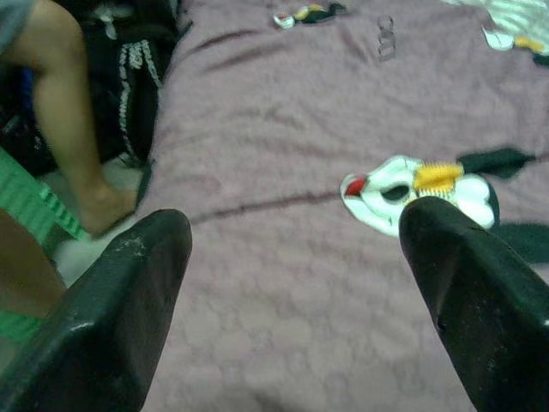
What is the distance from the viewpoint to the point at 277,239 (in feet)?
0.804

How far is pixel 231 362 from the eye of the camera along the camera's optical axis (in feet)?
0.619

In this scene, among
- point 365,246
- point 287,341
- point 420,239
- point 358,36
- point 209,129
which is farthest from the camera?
point 358,36

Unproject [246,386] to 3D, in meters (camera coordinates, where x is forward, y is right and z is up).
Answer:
(0.181, -0.016, -0.094)

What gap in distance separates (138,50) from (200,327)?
3.013 feet

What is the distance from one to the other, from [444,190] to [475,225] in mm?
192

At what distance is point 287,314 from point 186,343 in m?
0.060

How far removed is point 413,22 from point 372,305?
18.07 inches

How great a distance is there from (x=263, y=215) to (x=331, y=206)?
5.1cm

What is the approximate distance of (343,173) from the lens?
0.939 feet

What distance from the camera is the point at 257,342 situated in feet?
0.637

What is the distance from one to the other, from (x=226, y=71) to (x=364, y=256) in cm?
36.8

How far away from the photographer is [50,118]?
0.757 meters

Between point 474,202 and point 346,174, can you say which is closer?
point 474,202

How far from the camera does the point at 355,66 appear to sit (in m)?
0.435

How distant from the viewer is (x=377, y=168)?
284 mm

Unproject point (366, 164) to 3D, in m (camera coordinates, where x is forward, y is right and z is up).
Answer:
(0.291, 0.074, 0.034)

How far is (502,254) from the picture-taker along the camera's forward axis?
0.065 meters

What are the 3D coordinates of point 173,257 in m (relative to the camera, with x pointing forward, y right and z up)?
(0.088, -0.026, -0.013)

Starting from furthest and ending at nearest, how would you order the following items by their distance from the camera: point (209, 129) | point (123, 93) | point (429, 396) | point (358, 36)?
1. point (123, 93)
2. point (358, 36)
3. point (209, 129)
4. point (429, 396)

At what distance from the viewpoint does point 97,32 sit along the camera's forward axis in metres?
0.924

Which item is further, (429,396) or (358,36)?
(358,36)

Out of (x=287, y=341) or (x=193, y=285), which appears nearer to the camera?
(x=287, y=341)
